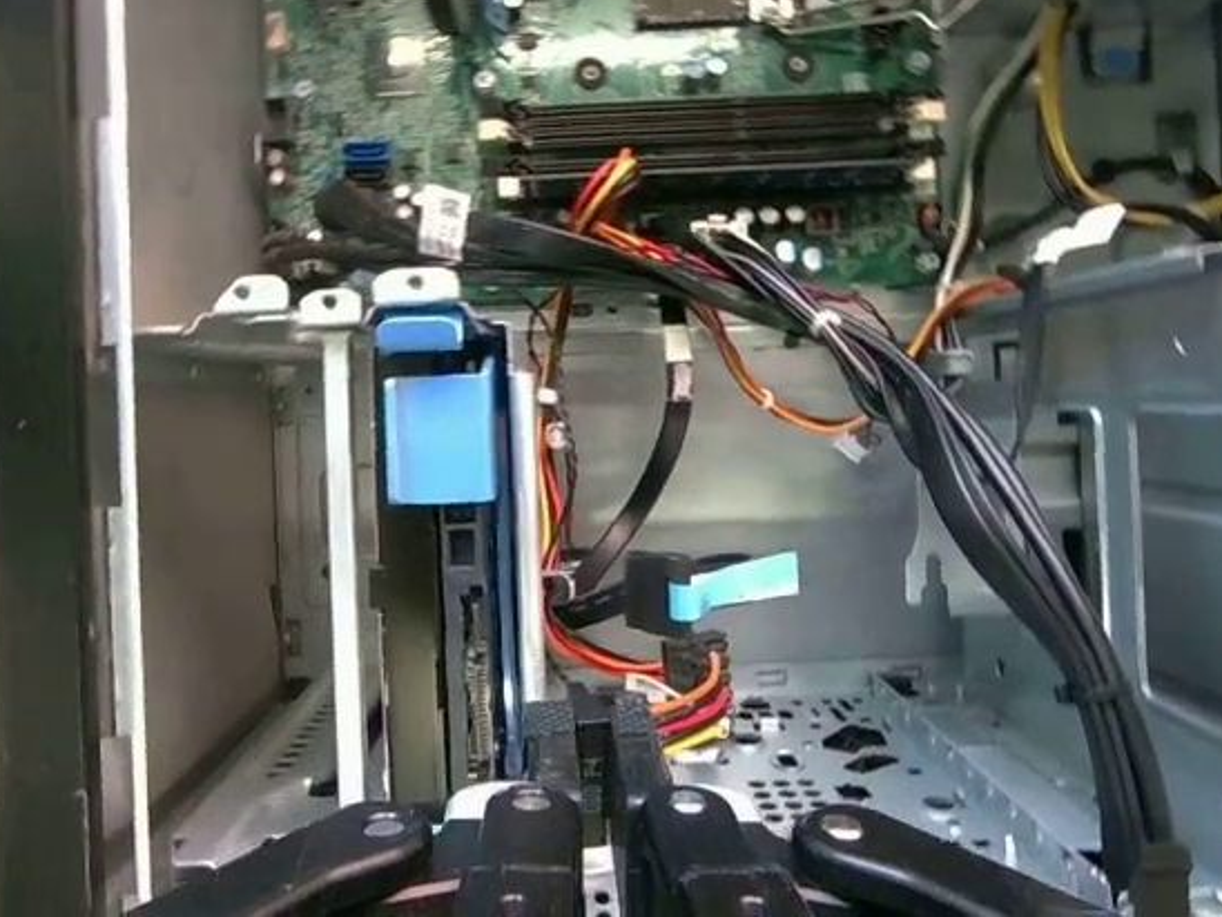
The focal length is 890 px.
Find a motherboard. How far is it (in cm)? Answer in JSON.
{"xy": [498, 14], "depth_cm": 31.9}
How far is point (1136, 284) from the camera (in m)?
0.208
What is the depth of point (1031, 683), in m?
0.274
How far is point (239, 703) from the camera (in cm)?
27.5
